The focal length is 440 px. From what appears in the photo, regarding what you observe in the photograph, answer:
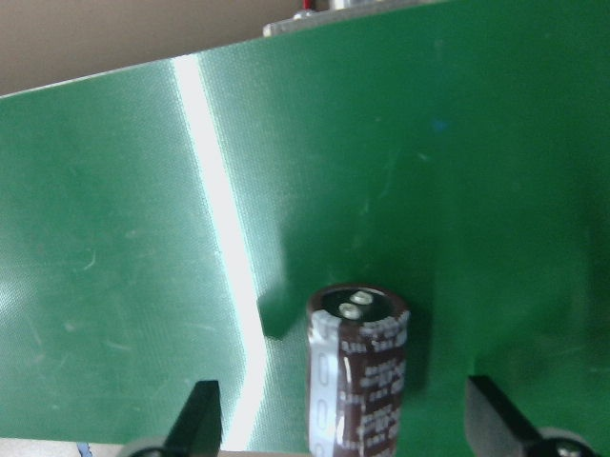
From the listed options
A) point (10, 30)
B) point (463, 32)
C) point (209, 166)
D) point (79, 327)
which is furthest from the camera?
point (10, 30)

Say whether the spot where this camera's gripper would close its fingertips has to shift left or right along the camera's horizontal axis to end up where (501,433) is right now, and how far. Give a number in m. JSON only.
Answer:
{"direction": "right", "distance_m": 0.041}

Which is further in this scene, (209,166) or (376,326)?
(209,166)

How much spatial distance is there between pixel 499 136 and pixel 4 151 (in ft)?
0.549

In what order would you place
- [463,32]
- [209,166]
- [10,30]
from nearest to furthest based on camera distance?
[463,32] → [209,166] → [10,30]

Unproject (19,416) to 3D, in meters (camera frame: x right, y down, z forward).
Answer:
(-0.133, 0.088, 0.200)

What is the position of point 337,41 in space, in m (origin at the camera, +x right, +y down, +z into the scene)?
(0.008, -0.051, 0.122)

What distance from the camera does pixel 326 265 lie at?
0.473ft

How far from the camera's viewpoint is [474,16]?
0.114m

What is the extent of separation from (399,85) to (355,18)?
22 mm

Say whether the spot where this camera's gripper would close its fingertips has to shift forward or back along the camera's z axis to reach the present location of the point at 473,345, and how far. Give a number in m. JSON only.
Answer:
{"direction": "back", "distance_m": 0.018}

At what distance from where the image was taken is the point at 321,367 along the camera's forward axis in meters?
0.128

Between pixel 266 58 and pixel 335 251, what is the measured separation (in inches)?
2.46

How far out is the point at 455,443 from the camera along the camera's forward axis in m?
0.152

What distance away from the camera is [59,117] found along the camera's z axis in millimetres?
149

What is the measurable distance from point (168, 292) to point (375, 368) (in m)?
0.081

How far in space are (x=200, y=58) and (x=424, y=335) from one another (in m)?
0.112

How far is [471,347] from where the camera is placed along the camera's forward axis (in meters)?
0.142

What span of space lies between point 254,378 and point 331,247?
0.200 feet

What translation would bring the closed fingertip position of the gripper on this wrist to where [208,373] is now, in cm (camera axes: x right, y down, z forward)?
(-5.0, -0.3, 0.8)

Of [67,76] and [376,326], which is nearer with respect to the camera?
[376,326]

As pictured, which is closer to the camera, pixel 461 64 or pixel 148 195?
pixel 461 64

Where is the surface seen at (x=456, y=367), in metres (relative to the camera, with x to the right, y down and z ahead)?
(0.048, 0.047, 0.145)

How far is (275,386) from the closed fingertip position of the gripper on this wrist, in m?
0.024

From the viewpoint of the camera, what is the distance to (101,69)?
0.218 m

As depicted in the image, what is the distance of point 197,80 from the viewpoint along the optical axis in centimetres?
13.4

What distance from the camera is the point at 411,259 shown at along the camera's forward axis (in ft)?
0.451
